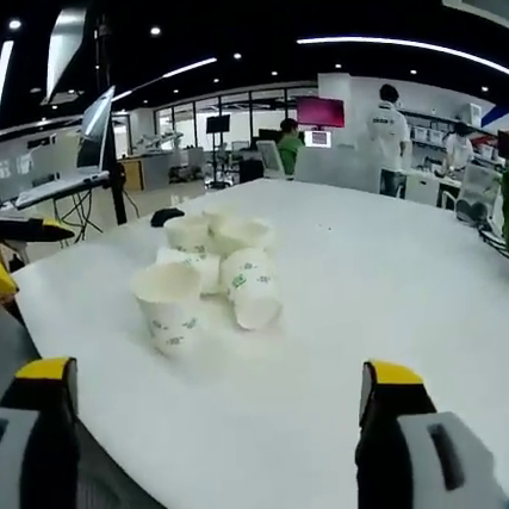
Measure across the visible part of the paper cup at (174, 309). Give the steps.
Real size ≈ 5.5 cm
Opposite edges: (142, 312), (199, 307)
Size in pixels = sqrt((199 - 142)^2 + (312 - 307)^2) = 57 px
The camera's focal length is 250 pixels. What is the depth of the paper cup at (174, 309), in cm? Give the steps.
Depth = focal length * real size / size in pixels = 250 * 5.5 / 57 = 24.1 cm
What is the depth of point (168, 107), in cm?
534.4
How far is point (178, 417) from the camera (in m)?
0.180
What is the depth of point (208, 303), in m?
0.343
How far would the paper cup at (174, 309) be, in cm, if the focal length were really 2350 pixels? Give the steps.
Depth = focal length * real size / size in pixels = 2350 * 5.5 / 57 = 226.8 cm
